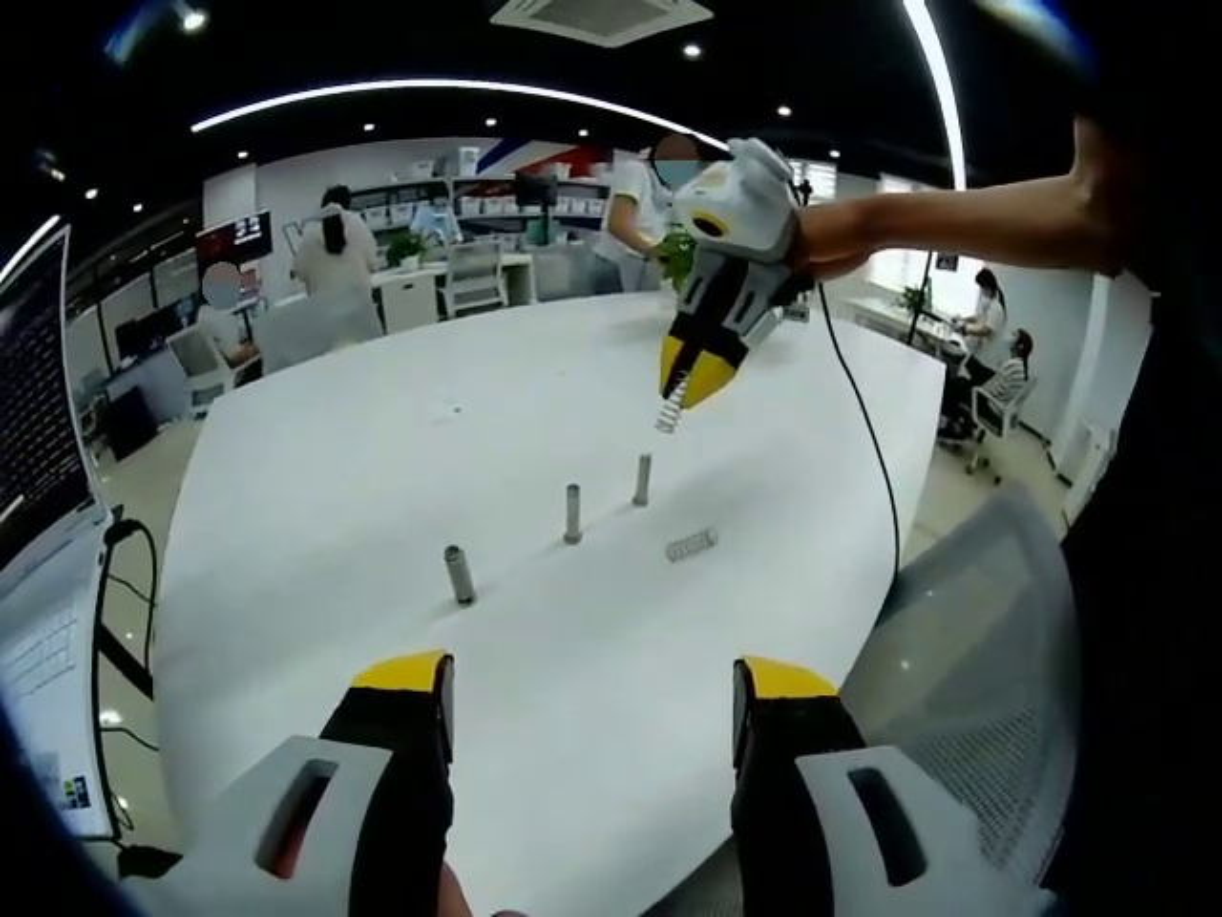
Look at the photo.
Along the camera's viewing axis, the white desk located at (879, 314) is 102.6 in out.
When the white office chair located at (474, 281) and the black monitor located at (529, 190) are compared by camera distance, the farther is the black monitor.
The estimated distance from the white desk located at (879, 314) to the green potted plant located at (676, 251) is 116.0 in.
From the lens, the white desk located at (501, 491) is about 16.4 in away.
